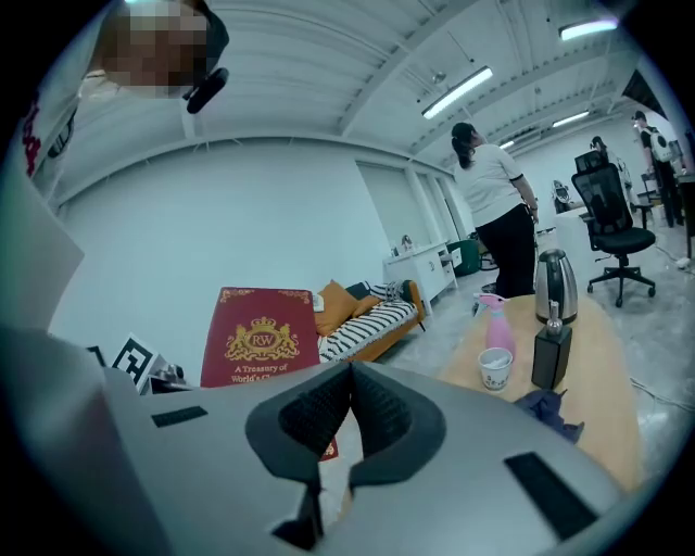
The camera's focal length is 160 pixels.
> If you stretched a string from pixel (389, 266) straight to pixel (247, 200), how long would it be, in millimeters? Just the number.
1896
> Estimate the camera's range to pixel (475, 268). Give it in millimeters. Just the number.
2803
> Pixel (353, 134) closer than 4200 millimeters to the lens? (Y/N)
Y
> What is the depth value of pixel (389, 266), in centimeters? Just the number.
221.5
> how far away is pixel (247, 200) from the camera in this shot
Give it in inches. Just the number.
57.1
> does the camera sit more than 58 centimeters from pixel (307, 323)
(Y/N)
N
